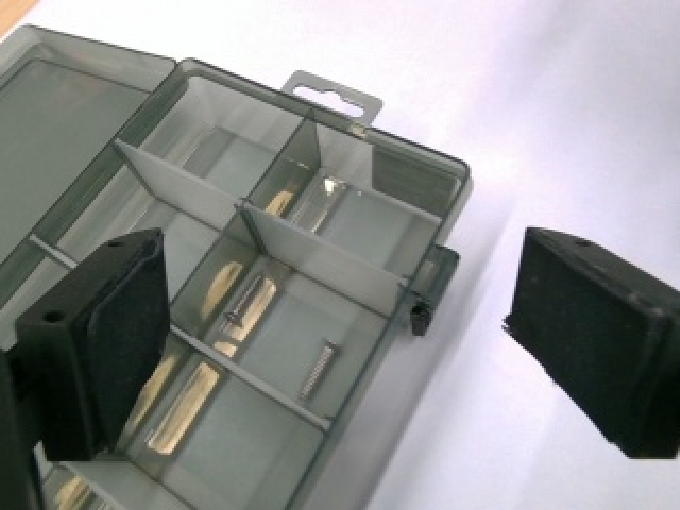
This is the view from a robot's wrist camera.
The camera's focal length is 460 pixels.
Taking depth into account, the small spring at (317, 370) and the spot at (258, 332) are 3 cm apart.
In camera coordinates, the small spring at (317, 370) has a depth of 18 cm.
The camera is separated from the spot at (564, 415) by 17 cm.
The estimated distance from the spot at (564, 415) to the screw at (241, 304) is 13 cm.
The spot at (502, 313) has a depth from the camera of 18 cm.
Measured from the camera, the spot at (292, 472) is 16 cm away.
